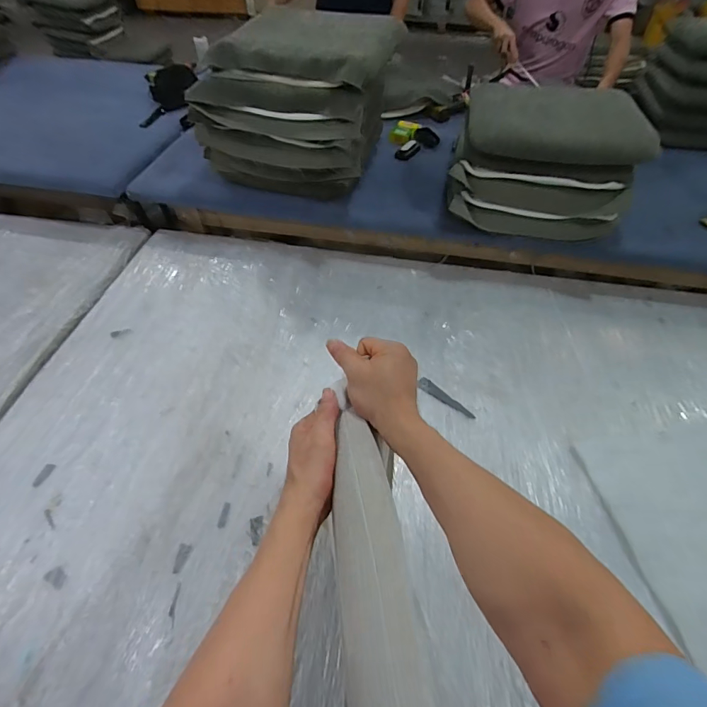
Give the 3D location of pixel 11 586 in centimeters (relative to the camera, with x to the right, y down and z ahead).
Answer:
(-61.4, 41.8, 74.3)

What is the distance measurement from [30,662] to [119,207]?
1232 millimetres

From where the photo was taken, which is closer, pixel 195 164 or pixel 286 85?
pixel 286 85

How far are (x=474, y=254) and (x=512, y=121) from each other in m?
0.373

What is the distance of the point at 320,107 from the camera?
1026mm

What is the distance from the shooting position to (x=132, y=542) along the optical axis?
77.6 centimetres

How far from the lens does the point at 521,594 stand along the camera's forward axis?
31.5 cm

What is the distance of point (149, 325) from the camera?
3.670ft

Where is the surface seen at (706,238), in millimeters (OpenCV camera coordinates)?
(990, -324, 1162)

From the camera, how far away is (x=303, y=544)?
0.403 metres

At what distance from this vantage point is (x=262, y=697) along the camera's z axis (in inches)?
12.47

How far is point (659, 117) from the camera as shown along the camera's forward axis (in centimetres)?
150.6

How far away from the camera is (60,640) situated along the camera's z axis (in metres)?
0.695

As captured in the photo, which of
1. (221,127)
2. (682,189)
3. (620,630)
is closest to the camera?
(620,630)

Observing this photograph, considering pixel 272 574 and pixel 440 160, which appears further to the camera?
pixel 440 160

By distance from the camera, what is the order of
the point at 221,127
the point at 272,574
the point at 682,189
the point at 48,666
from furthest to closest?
the point at 682,189, the point at 221,127, the point at 48,666, the point at 272,574

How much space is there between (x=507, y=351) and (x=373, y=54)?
78.3cm

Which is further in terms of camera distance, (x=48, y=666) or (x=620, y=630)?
(x=48, y=666)

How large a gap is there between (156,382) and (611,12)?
2069 mm

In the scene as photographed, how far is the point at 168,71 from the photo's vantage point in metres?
1.610

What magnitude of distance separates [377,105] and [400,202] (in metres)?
0.310

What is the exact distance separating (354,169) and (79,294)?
2.817ft

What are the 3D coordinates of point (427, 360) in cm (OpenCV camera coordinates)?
(18.5, 1.7, 103.9)
